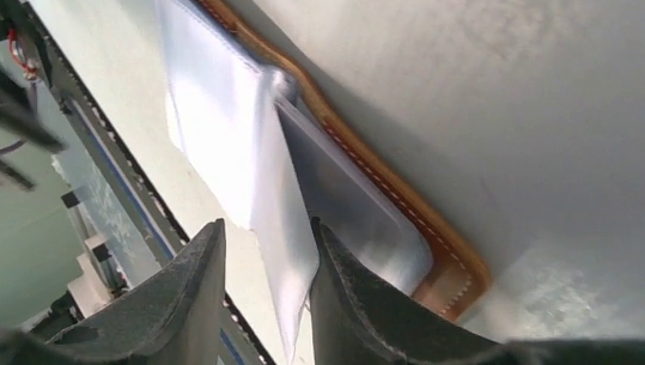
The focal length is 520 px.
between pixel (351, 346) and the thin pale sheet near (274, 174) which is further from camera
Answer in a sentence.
The thin pale sheet near (274, 174) is deeper.
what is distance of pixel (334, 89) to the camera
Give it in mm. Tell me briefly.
Maybe 140 millimeters.
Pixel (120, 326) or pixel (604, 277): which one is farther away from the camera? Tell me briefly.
Farther: pixel (604, 277)
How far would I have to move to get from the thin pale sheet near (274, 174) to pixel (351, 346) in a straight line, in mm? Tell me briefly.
Estimated: 90 millimeters.
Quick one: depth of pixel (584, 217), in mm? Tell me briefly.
99 millimeters.
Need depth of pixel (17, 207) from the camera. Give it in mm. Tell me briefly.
1502 millimeters or so.
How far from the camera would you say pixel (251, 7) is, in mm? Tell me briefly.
About 152 millimeters from the camera.
